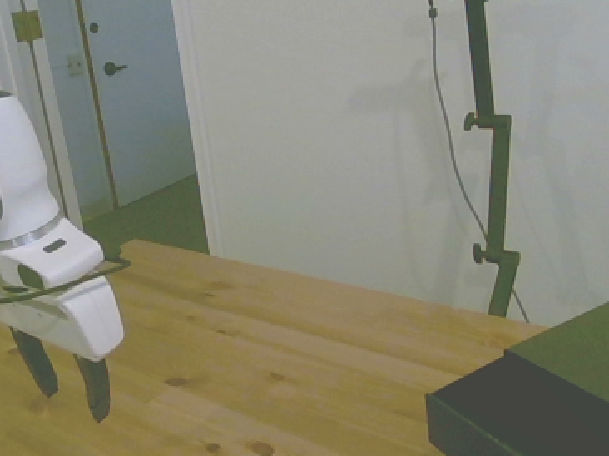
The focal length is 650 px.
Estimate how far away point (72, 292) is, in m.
0.584
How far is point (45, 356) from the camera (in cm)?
71.8
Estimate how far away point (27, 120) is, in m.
0.595
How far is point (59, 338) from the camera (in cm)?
63.0
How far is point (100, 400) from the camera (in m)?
0.665
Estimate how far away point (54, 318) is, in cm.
62.1
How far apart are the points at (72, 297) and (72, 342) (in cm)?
6.1
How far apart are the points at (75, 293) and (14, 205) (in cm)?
9.6
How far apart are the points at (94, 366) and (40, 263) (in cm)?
13.2
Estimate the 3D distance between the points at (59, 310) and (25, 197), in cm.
11.3
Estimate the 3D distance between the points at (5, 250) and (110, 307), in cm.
10.8
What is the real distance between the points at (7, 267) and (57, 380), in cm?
20.3
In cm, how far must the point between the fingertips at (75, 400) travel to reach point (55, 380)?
4.1
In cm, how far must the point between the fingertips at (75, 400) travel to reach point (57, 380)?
4.1
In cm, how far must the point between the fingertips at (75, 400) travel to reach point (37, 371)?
5.2
